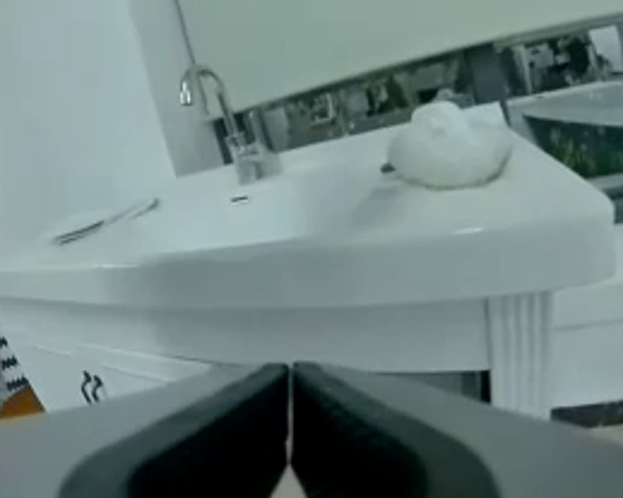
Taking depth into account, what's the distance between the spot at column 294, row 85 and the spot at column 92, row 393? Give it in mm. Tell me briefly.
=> I get 802 mm.
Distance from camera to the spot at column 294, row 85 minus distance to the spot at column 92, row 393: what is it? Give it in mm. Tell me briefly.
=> Looks like 312 mm.
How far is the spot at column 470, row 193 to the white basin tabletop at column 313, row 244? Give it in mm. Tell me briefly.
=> About 192 mm apart.
